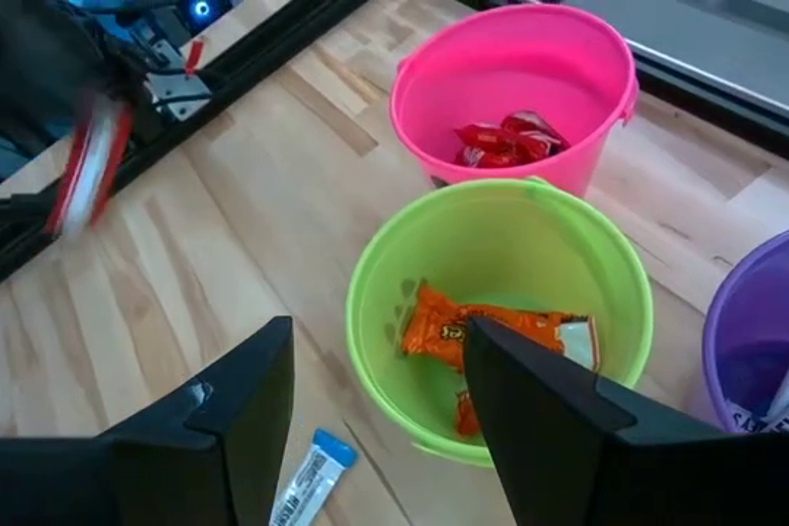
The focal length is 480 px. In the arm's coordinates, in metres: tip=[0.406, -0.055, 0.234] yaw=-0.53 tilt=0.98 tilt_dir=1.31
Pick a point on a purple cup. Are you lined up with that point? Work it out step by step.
Purple cup: at (760, 326)
Going straight down, the gripper lands at: (476, 447)
Gap right in the picture ≈ 0.153 m
Gap up in the picture ≈ 0.069 m
Picture right, in the arm's axes = (cos(yaw), sin(yaw)) = (cos(-0.53), sin(-0.53)) = (0.863, -0.506)
Picture up, in the arm's axes = (-sin(yaw), cos(yaw)) = (0.506, 0.863)
Move = gap right × picture right + gap up × picture up = 0.153 × (0.863, -0.506) + 0.069 × (0.506, 0.863) = (0.167, -0.018) m
New position = tip + move = (0.406, -0.055) + (0.167, -0.018) = (0.573, -0.073) m
Distance to move = √(0.167² + (-0.018)²) = 0.168 m
Lined up (within 0.02 m)? 0.168 ≥ 0.02, so no
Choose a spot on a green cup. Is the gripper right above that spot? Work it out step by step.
Green cup: at (513, 246)
Going straight down, the gripper lands at: (476, 447)
Gap right in the picture ≈ 0.033 m
Gap up in the picture ≈ 0.127 m
Picture right, in the arm's axes = (cos(yaw), sin(yaw)) = (cos(-0.53), sin(-0.53)) = (0.863, -0.506)
Picture up, in the arm's axes = (-sin(yaw), cos(yaw)) = (0.506, 0.863)
Move = gap right × picture right + gap up × picture up = 0.033 × (0.863, -0.506) + 0.127 × (0.506, 0.863) = (0.093, 0.093) m
New position = tip + move = (0.406, -0.055) + (0.093, 0.093) = (0.499, 0.038) m
Distance to move = √(0.093² + 0.093²) = 0.132 m
Lined up (within 0.02 m)? 0.132 ≥ 0.02, so no
